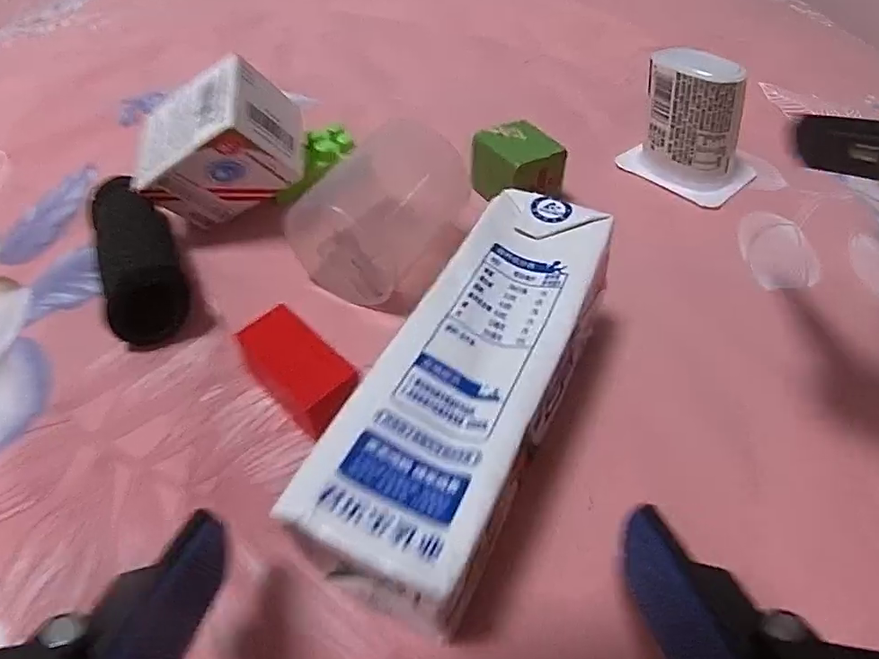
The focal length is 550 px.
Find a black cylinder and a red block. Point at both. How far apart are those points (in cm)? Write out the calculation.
Black cylinder: at (139, 271), depth ≈ 16.7 cm
Red block: at (297, 365), depth ≈ 15.9 cm
Offset across the image ≈ 6.7 cm
Depth offset = 16.7 − 15.9 = 0.8 cm
Total distance = √(offset across the image² + depth offset²) = √(6.7² + 0.8²) = 6.7 cm
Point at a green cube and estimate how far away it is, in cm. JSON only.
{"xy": [517, 158], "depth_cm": 21.1}
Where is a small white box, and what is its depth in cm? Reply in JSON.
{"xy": [220, 145], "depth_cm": 17.8}
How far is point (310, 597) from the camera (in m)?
0.13
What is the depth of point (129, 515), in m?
0.14
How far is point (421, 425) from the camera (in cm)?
11.1
